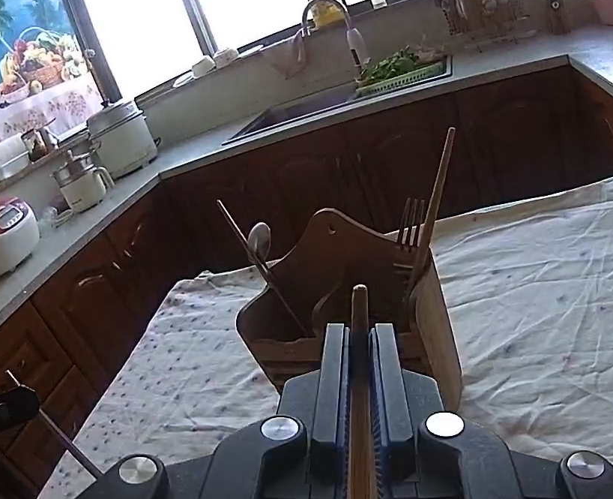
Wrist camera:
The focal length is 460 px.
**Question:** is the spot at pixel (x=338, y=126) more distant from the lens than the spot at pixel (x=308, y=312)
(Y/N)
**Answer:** Y

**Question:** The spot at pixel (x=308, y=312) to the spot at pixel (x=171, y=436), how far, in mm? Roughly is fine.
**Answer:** Around 225 mm, point to point.

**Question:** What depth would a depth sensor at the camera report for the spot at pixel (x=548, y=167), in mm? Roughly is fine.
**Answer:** 1203 mm, roughly.

